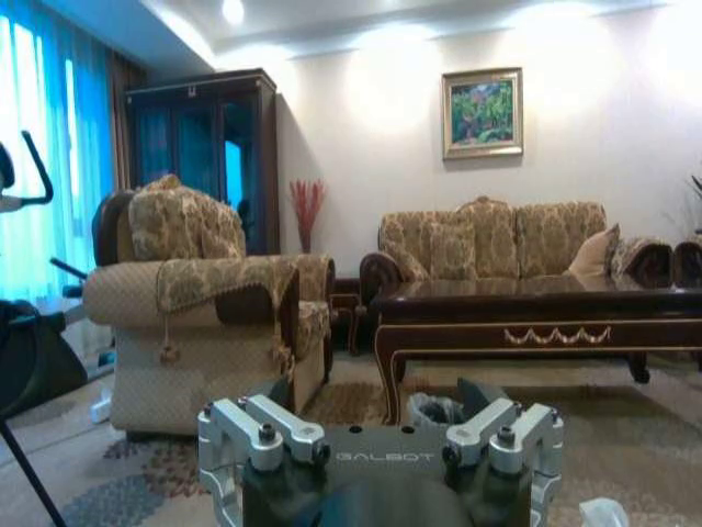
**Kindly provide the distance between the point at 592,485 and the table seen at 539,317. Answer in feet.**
1.8

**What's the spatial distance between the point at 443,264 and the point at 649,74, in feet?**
7.9

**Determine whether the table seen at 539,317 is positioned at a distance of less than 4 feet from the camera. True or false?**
False

